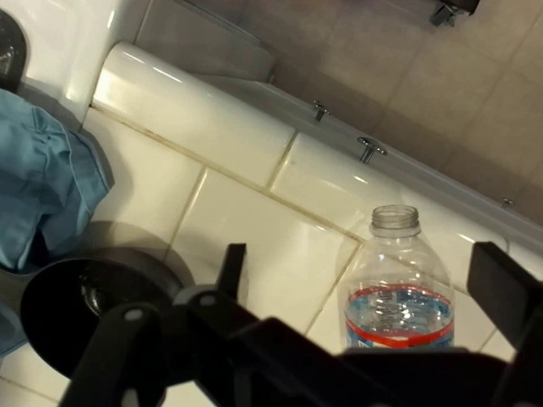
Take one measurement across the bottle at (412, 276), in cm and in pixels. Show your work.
Actual size ≈ 5.8 cm
Opposite edges: (348, 276), (448, 276)
Apparent size = 448 - 348 = 100 px
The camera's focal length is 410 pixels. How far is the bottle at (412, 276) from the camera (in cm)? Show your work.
Depth = focal length * actual size / apparent size = 410 * 5.8 / 100 = 23.8 cm
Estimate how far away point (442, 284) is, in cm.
23.9
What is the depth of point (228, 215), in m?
0.274
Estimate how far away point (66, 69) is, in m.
0.255
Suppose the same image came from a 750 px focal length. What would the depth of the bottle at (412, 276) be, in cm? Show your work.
Depth = focal length * actual size / apparent size = 750 * 5.8 / 100 = 43.5 cm
